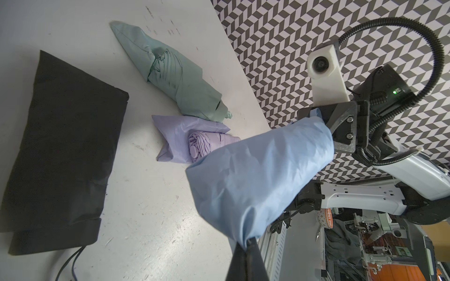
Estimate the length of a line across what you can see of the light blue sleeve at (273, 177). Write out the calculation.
Actual span ≈ 5.6 cm
Edge pixels: (235, 142), (294, 197)
Apparent span = √((294 − 235)² + (197 − 142)²) = 81 px
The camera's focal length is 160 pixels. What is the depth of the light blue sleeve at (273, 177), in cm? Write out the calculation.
Distance = focal length × actual span ÷ apparent span = 160 × 5.6 ÷ 81 = 11.1 cm
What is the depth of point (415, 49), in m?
0.467
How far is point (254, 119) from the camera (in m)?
0.578
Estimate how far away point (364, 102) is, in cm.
21.1
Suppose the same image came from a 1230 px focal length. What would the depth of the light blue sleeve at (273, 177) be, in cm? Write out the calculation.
Distance = focal length × actual span ÷ apparent span = 1230 × 5.6 ÷ 81 = 85.0 cm
